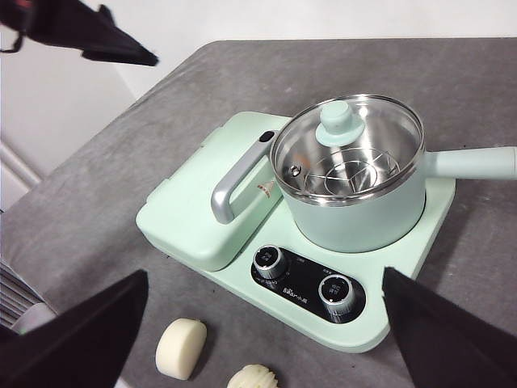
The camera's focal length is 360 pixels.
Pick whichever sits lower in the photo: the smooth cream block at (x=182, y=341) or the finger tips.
the smooth cream block at (x=182, y=341)
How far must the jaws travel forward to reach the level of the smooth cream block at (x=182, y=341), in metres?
0.211 m
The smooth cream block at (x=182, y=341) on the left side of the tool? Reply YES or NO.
YES
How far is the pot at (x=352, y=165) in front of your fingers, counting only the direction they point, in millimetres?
262 mm
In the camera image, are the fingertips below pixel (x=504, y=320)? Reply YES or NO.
NO
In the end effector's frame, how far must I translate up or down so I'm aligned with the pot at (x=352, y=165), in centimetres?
3.9 cm down
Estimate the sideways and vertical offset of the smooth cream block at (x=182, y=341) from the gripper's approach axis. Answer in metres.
0.091 m left and 0.225 m down
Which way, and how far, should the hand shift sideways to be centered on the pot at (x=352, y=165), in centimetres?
9.2 cm right
